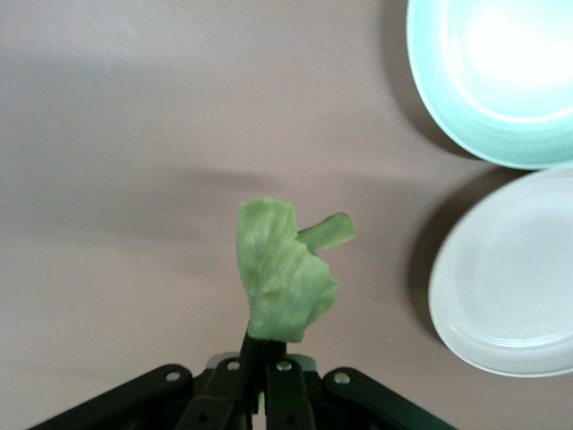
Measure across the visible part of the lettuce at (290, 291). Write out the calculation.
Actual size ≈ 5.1 cm
Edges: (286, 343), (296, 221)
Size in the image = √((296 − 286)² + (343 − 221)²) = 122 px
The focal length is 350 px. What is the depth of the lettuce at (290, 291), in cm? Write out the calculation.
Distance = focal length × actual size ÷ size in the image = 350 × 5.1 ÷ 122 = 14.6 cm
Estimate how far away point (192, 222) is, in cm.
29.6
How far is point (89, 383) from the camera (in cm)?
37.0
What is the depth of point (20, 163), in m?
0.281
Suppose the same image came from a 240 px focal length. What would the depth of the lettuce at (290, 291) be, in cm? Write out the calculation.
Distance = focal length × actual size ÷ size in the image = 240 × 5.1 ÷ 122 = 10.0 cm
